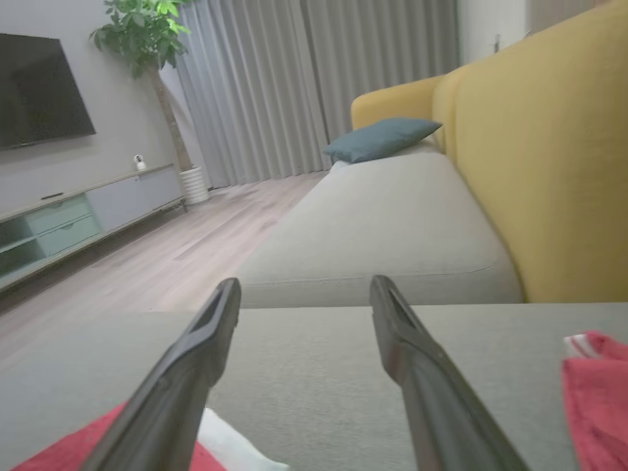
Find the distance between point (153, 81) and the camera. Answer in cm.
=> 324.0 centimetres
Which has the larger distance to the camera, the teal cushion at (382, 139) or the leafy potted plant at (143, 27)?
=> the leafy potted plant
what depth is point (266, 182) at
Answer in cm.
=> 388.2 centimetres
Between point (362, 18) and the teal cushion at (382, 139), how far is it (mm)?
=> 2309 millimetres
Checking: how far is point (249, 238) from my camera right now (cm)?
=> 200.2 centimetres
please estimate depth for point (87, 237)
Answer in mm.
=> 2201 millimetres
